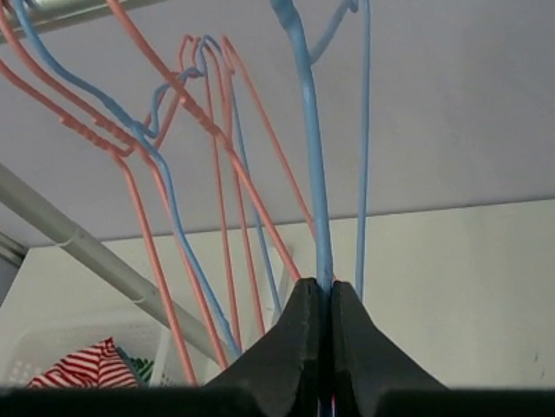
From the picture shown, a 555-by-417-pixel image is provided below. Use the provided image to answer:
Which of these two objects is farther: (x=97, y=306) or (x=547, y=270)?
(x=97, y=306)

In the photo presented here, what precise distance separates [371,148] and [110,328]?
1.313ft

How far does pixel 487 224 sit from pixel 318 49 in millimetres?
325

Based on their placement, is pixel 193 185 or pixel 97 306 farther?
pixel 97 306

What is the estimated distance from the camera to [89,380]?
2.175 ft

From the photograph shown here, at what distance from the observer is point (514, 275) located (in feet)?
2.016

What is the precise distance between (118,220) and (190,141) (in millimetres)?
280

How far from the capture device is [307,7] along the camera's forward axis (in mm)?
494

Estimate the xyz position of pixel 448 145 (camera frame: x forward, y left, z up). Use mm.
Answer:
(607, -196, 72)

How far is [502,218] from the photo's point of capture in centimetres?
66.3

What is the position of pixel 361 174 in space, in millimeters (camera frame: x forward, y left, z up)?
(672, -105, 42)

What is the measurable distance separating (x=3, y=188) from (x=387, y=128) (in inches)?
15.20

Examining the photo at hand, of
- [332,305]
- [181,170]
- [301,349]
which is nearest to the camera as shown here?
[301,349]

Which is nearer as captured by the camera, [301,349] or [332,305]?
[301,349]

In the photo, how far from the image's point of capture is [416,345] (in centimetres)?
61.9

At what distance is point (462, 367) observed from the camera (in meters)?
0.581

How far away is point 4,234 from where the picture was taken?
1025 millimetres

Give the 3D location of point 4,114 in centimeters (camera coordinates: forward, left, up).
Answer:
(71.7, 34.0, 11.7)

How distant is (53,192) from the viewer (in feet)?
2.825

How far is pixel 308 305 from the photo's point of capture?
12.0cm

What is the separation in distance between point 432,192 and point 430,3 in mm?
283

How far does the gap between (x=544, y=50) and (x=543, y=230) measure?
24.3 cm

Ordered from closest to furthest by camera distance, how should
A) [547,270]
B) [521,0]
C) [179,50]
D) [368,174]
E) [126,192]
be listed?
1. [521,0]
2. [179,50]
3. [547,270]
4. [368,174]
5. [126,192]
